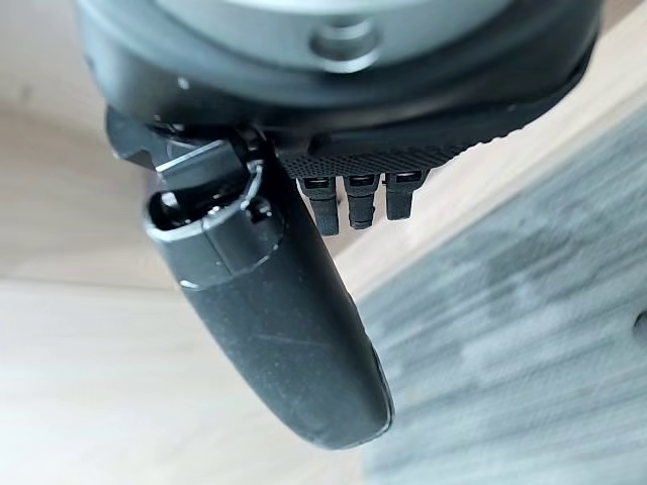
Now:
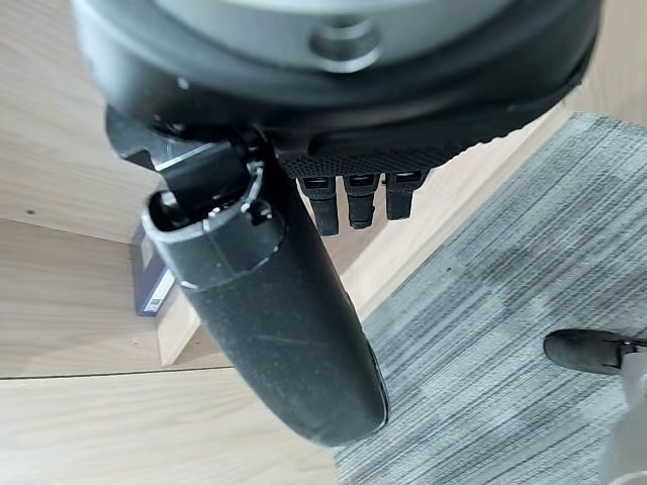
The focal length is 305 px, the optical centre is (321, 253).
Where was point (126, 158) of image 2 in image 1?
on the gripper
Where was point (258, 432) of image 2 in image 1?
hidden
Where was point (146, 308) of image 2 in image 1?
hidden
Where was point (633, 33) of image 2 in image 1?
out of view
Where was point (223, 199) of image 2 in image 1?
on the gripper
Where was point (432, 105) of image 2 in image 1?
on the gripper
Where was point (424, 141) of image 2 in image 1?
on the gripper
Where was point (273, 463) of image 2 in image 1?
hidden
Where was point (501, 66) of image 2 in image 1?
on the gripper
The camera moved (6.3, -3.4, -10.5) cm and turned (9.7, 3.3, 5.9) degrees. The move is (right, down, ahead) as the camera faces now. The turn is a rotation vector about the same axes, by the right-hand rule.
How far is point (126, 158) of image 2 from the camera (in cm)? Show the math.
Match in image 1: it moves with the camera, so can't triangulate
Depth by eye ≈ 5.5 cm
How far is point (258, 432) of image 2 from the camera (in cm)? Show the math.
Match in image 1: hidden, so can't triangulate
Depth by eye ≈ 62.4 cm
